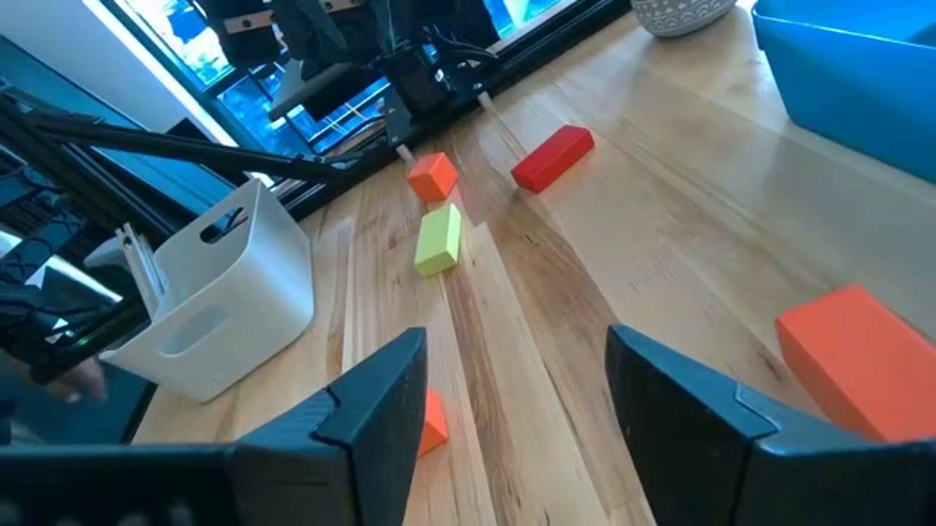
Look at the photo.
Prompt: Compute the lateral displacement of the teal bin at (x=850, y=48) from the center of the fingertips. I need it in cm. No need to be exact. Digits only. Positive means left.
Response: -14

Prompt: What's the fingertip-to-target distance if the target is the orange block at (x=433, y=174)? I need it in cm. No need to be exact. Digits only.
Response: 31

Prompt: How distant is the orange-red bar block at (x=436, y=417) from the gripper fingertips? I need it in cm. No need to be exact. Digits only.
Response: 15

